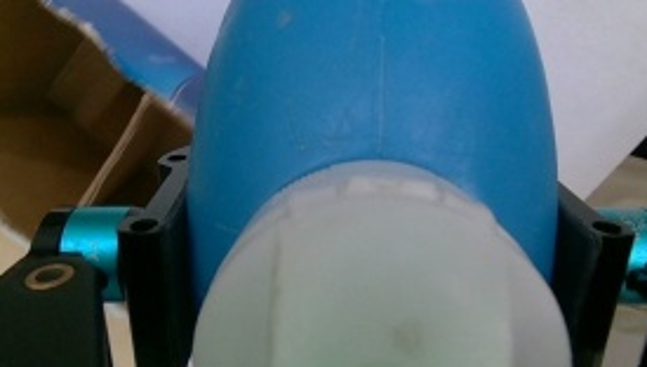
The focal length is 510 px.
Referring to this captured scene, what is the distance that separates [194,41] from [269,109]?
32.8cm

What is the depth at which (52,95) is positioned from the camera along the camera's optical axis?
39.1 cm

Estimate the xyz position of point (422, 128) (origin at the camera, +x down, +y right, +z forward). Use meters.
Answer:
(-0.009, 0.015, 0.080)

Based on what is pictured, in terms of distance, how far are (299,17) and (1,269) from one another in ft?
1.577

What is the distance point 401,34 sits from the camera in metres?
0.083

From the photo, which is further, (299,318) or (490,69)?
(490,69)

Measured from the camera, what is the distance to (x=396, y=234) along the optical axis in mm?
61

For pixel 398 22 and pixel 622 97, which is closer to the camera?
pixel 398 22

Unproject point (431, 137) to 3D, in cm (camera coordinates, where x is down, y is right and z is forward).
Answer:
(-0.7, 1.7, 8.0)

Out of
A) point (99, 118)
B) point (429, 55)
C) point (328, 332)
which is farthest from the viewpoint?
point (99, 118)

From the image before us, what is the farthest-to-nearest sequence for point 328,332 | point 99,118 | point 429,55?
point 99,118, point 429,55, point 328,332

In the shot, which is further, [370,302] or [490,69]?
[490,69]

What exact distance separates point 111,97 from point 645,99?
418mm

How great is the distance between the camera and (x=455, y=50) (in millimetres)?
84

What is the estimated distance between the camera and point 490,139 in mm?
83

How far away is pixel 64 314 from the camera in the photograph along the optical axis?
0.212ft

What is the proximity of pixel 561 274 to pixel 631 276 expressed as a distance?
1.1cm

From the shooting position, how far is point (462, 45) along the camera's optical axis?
3.34 inches

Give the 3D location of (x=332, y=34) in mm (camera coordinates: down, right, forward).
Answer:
(-24, 1, 83)

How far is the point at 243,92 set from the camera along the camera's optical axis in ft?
0.277

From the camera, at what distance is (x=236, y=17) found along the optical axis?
9.2 cm

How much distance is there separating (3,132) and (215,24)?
163 mm

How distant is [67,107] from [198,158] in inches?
14.08
